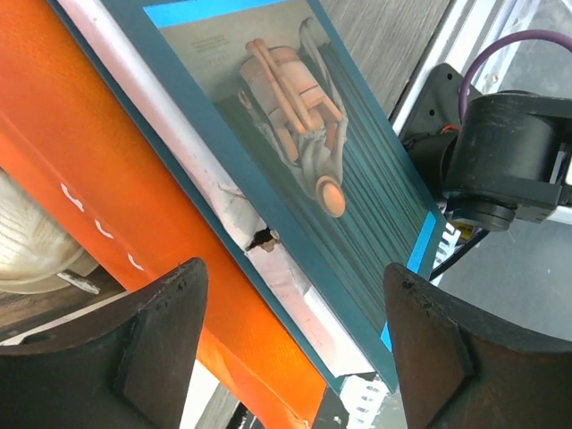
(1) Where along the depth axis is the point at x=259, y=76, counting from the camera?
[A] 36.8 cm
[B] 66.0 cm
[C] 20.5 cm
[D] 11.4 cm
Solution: C
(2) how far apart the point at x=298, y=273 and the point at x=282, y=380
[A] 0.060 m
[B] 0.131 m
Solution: A
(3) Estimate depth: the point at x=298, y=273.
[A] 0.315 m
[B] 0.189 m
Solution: B
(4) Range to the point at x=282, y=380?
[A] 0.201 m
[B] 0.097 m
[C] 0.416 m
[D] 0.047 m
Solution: A
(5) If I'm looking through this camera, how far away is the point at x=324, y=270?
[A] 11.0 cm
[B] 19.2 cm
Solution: B
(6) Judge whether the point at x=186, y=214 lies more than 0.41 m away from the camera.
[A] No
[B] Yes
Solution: A
